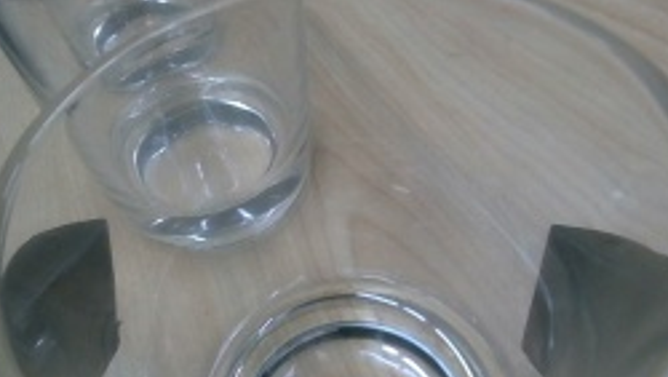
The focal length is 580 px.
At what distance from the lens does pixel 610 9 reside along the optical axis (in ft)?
0.717

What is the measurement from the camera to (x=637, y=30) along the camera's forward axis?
209mm

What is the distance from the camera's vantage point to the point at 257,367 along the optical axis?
0.389 ft

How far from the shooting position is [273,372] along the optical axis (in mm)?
117

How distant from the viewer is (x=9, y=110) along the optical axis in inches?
8.44

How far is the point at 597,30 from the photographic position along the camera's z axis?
0.679 ft

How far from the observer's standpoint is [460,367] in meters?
0.112
